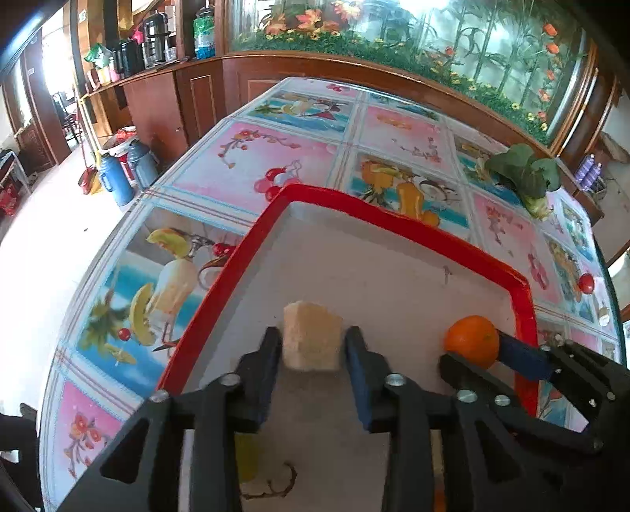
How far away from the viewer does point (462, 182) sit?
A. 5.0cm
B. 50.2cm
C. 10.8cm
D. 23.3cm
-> D.
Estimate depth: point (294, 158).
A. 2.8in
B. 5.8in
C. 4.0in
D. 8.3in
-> D.
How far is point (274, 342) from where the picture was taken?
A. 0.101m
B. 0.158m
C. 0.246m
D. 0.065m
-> A.
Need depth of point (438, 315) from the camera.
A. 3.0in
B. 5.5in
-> B.
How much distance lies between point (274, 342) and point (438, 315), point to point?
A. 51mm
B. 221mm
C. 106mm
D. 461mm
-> C.
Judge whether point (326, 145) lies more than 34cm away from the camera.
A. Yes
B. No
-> B.
